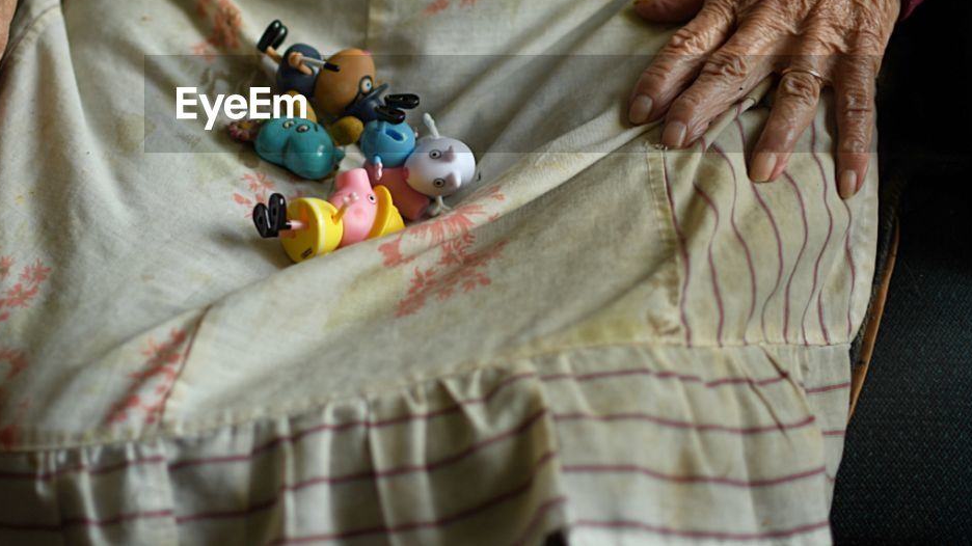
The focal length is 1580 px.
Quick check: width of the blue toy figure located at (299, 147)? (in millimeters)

26 millimeters

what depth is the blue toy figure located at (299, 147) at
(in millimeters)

760 millimeters

